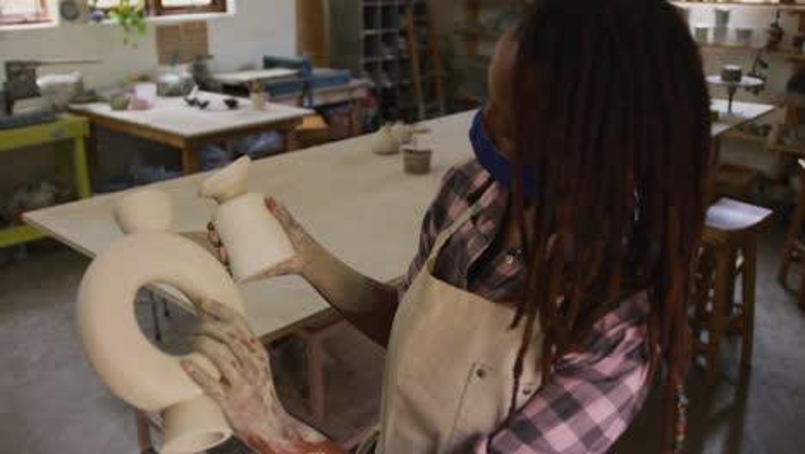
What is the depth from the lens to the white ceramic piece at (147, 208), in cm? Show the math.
Edges: (113, 211), (173, 211)
Actual span across the line of sight: about 8.8 cm
Span in pixels = 173 - 113 = 60 px
Focal length: about 730 px
Depth = focal length * actual span / span in pixels = 730 * 8.8 / 60 = 107.1 cm
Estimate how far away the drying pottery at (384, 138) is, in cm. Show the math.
Edges: (385, 125), (385, 155)
Actual span across the line of sight: about 13.4 cm
Span in pixels = 155 - 125 = 30 px
Depth = focal length * actual span / span in pixels = 730 * 13.4 / 30 = 326.1 cm
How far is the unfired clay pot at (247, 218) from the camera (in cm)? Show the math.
Edges: (218, 170), (268, 272)
Actual span across the line of sight: about 18.5 cm
Span in pixels = sqrt((268 - 218)^2 + (272 - 170)^2) = 114 px
Depth = focal length * actual span / span in pixels = 730 * 18.5 / 114 = 118.5 cm
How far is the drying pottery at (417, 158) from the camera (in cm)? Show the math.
Edges: (402, 159), (431, 159)
Actual span across the line of sight: about 11.8 cm
Span in pixels = 431 - 402 = 29 px
Depth = focal length * actual span / span in pixels = 730 * 11.8 / 29 = 297.0 cm
